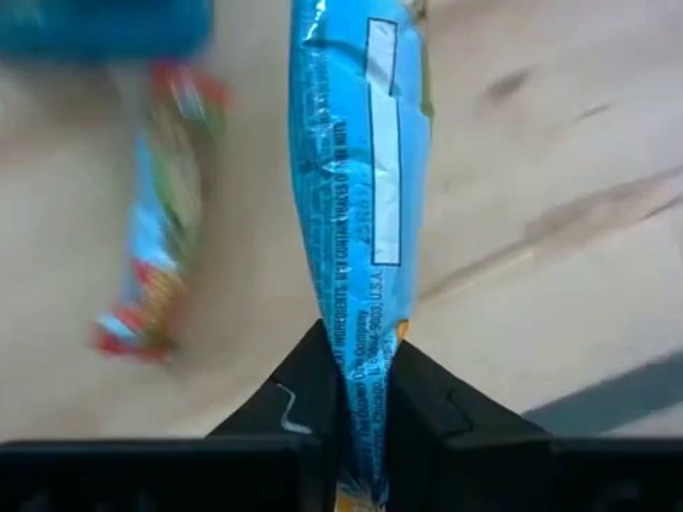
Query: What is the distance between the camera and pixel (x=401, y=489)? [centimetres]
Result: Somewhere near 7.1 centimetres.
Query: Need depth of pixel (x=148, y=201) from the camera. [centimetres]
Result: Roughly 18.4 centimetres.
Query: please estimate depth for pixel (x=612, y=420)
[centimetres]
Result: Maybe 24.2 centimetres.
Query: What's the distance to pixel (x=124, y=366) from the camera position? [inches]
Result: The camera is 8.0 inches from pixel (x=124, y=366).
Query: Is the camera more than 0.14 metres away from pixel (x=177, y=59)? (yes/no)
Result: Yes
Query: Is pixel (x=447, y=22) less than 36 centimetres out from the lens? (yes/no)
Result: Yes
